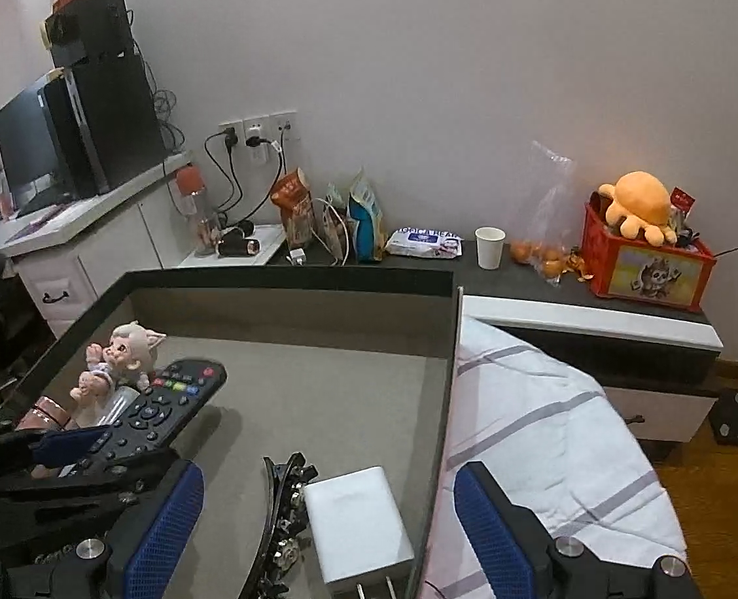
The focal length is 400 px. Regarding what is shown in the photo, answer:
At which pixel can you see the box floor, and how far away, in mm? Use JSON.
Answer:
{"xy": [333, 399], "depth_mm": 244}

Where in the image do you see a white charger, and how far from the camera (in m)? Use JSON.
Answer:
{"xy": [355, 526], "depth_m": 0.150}

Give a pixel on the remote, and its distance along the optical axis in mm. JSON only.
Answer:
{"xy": [162, 405], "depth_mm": 194}

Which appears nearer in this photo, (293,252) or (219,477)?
(219,477)

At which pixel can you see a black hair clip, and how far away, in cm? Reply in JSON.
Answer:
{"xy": [273, 535], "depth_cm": 15.6}

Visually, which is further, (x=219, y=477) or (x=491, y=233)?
(x=491, y=233)

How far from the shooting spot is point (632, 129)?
809mm

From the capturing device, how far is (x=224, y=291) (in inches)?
11.77

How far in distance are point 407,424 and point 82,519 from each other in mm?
176

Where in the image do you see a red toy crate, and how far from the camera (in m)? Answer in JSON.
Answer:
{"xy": [643, 260], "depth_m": 0.772}

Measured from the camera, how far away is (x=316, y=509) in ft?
0.517

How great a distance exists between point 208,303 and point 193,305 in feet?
0.049

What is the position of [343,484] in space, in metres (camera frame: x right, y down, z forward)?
(-0.010, 0.083, 0.167)

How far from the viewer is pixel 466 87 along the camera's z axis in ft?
2.894

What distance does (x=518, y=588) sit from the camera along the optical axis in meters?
0.064

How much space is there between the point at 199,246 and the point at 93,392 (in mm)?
968

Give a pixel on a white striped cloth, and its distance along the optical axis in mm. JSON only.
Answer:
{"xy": [548, 412], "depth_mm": 219}

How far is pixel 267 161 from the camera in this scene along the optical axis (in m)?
1.087

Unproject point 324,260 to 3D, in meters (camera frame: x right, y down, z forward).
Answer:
(-0.115, -0.103, 1.058)

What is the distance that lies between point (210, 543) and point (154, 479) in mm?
48

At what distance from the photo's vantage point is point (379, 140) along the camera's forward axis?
1011mm

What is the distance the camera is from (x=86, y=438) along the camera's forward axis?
166 millimetres

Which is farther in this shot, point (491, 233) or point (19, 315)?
point (19, 315)
